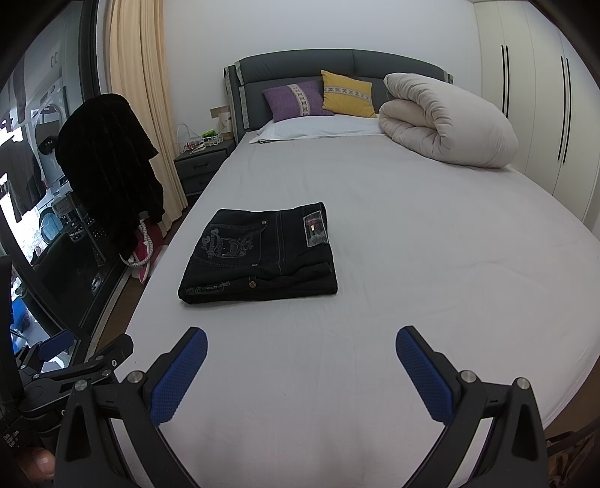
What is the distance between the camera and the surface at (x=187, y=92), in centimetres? Close to 148.0 cm.
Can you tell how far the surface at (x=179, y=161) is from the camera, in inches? Estimated at 61.9 in.
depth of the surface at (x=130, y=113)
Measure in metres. The surface at (x=130, y=113) sits about 0.836 m away.
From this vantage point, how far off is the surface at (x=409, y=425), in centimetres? It's roughly 18.3 cm from the lens.
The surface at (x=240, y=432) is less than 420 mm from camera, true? Yes.
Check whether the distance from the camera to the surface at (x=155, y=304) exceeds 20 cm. Yes.
